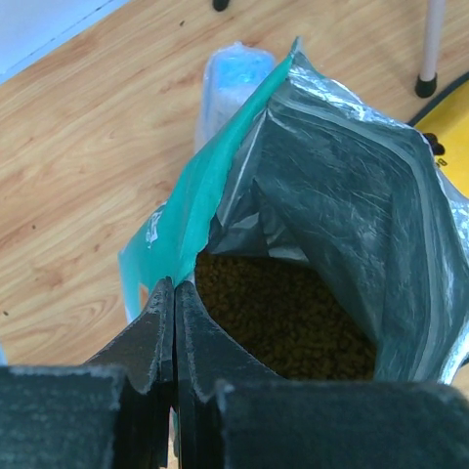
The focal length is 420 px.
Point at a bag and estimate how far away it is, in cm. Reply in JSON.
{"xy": [314, 188], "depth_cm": 18.6}
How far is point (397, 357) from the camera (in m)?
0.17
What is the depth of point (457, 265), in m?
0.14
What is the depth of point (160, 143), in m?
0.51
